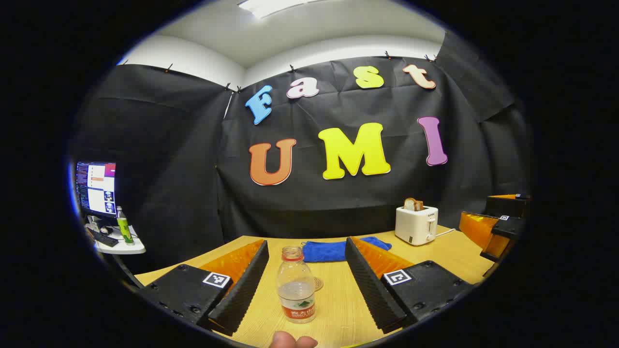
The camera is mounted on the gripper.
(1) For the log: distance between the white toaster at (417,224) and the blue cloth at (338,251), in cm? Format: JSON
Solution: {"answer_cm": 31.8}
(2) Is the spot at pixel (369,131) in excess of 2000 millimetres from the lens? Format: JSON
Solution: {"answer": false}
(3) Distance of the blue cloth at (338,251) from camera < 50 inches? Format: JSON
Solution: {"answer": true}
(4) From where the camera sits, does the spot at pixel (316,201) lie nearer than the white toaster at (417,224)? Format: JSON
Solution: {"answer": false}
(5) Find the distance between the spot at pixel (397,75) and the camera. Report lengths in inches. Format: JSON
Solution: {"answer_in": 27.5}
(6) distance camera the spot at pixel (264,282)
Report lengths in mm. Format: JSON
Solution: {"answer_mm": 332}
